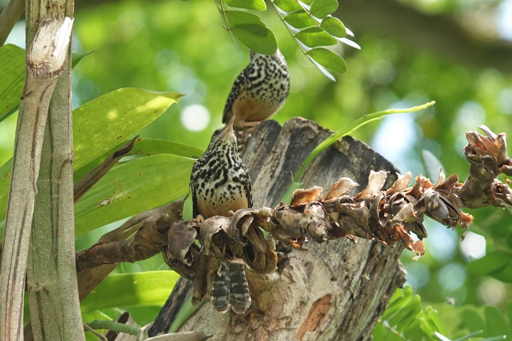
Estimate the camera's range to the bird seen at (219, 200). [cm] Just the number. 54.9
